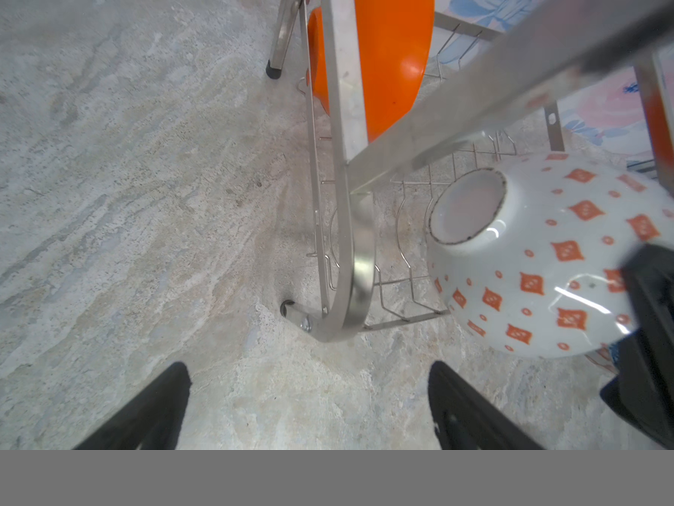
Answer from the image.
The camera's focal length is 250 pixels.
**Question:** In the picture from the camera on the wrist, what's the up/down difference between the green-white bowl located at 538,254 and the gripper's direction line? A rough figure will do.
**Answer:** 28 mm up in the wrist view.

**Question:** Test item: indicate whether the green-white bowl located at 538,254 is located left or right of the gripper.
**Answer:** Right, as far as I can tell.

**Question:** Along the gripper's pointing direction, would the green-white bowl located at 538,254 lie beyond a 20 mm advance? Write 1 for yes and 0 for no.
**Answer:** 1

